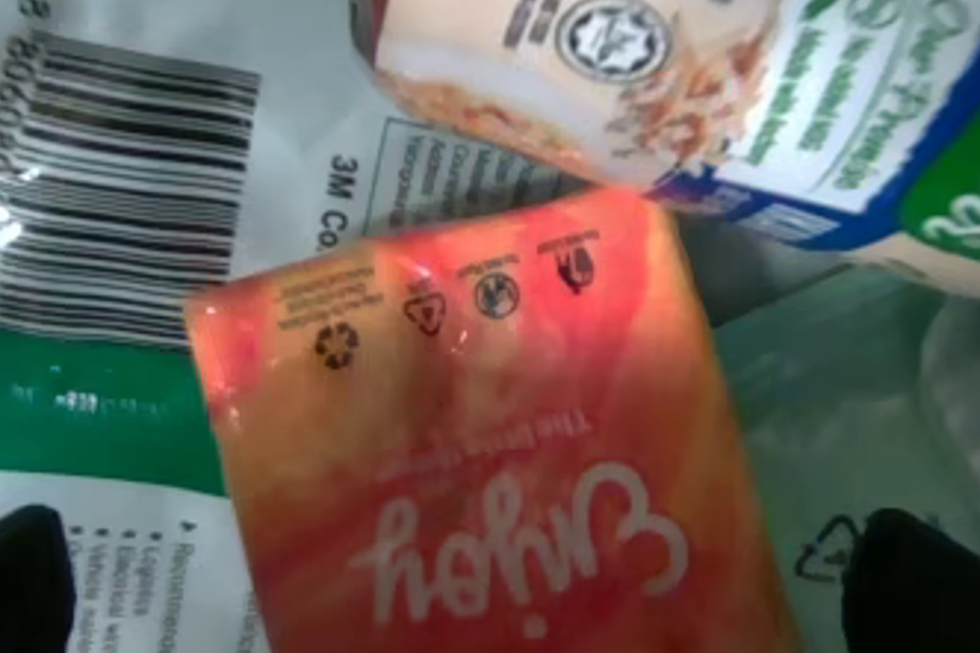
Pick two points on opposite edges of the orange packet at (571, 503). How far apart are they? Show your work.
Actual size ≈ 4.9 cm
Endpoints: (252, 582), (745, 461)
Apparent size = √((745 - 252)² + (582 - 461)²) = 508 px
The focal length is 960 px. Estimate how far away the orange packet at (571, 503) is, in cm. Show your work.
Depth = focal length × actual size / apparent size = 960 × 4.9 / 508 = 9.3 cm
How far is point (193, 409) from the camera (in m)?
0.124
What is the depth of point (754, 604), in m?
0.093
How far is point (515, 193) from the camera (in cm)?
11.6
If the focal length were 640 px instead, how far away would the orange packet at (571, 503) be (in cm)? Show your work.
Depth = focal length × actual size / apparent size = 640 × 4.9 / 508 = 6.2 cm
